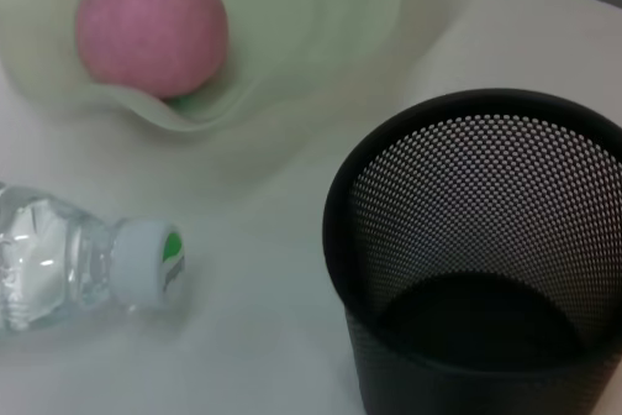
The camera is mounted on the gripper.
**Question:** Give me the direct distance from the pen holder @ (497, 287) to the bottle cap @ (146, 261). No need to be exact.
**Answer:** 0.13 m.

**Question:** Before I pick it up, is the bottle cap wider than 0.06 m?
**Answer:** Nope.

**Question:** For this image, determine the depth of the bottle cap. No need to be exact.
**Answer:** 0.26 m.

